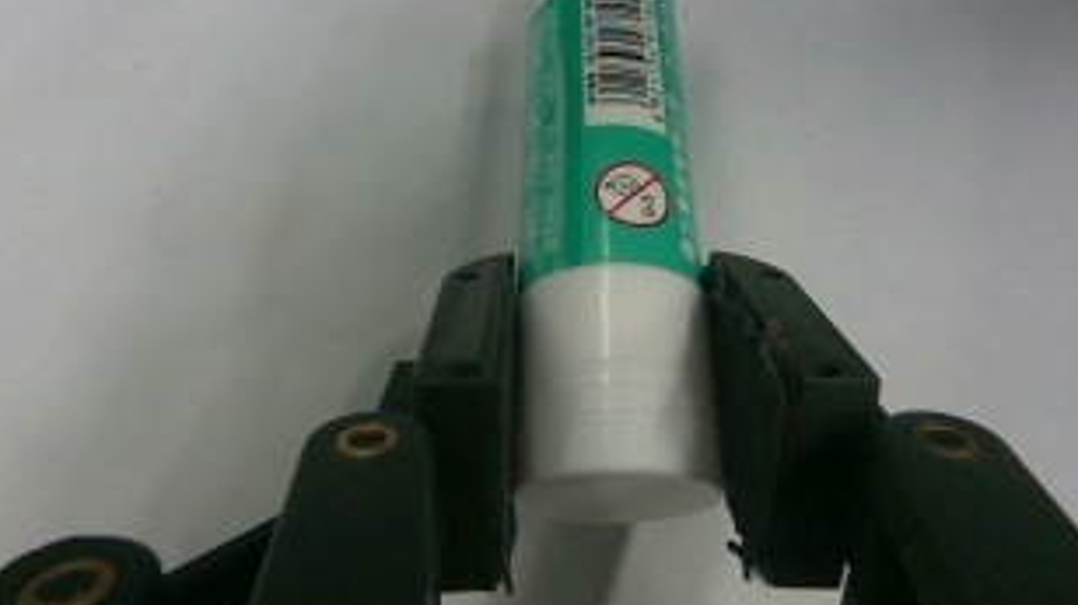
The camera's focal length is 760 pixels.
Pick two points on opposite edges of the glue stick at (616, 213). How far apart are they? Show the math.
Physical size ≈ 1.9 cm
Opposite edges: (526, 213), (691, 213)
Apparent size = 691 - 526 = 165 px
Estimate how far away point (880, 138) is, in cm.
16.3
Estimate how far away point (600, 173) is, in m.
0.087
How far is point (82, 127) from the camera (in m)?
0.146
